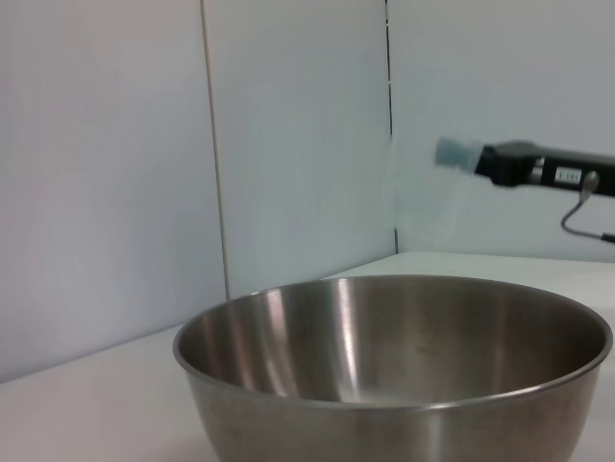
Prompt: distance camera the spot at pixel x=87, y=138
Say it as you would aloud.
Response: Fifty-six centimetres

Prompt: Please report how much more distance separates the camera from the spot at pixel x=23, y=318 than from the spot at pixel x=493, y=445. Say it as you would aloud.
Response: Thirty centimetres

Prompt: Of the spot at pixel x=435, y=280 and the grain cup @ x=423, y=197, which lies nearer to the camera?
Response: The spot at pixel x=435, y=280

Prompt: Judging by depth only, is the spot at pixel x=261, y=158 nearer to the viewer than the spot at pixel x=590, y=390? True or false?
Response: False

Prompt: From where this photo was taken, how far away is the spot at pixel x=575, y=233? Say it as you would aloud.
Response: Eighty centimetres

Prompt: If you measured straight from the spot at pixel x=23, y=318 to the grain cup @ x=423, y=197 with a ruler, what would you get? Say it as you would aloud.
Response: Sixty-two centimetres

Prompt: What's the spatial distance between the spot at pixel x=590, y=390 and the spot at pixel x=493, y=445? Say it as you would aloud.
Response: Six centimetres

